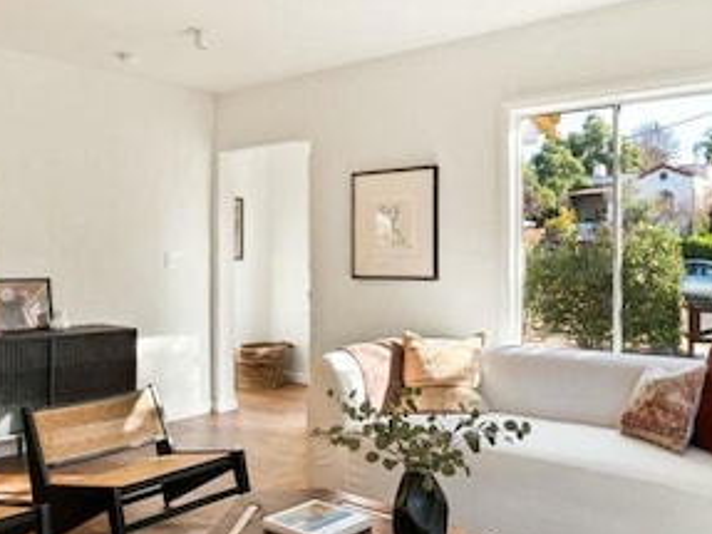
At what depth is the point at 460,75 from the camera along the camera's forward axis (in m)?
4.49

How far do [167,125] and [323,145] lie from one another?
4.42ft

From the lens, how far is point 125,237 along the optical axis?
5.74m

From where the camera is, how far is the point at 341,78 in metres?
5.21

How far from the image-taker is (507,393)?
3733mm

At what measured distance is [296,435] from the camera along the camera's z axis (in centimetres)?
534

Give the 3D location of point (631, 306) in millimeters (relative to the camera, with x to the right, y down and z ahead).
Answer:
(1460, 212, 3750)

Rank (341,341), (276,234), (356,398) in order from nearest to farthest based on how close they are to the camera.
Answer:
1. (356,398)
2. (341,341)
3. (276,234)

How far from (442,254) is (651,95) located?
5.22ft

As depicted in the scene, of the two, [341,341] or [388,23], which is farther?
[341,341]

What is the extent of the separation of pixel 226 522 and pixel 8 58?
380 centimetres

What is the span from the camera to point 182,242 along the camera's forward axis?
6.06 m

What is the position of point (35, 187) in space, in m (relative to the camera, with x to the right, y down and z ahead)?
(-2.05, -0.53, 5.31)

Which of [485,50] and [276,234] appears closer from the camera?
[485,50]

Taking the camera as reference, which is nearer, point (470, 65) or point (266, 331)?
point (470, 65)

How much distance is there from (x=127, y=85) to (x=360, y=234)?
2.10 m

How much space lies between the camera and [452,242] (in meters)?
4.53

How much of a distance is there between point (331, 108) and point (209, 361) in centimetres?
230

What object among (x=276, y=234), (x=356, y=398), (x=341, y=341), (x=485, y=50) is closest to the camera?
(x=356, y=398)

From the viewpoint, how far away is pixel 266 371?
23.8 ft

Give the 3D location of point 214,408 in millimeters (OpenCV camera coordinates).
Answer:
(-1071, 1116, 6230)

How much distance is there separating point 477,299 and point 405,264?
0.59 m

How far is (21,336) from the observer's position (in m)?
4.86
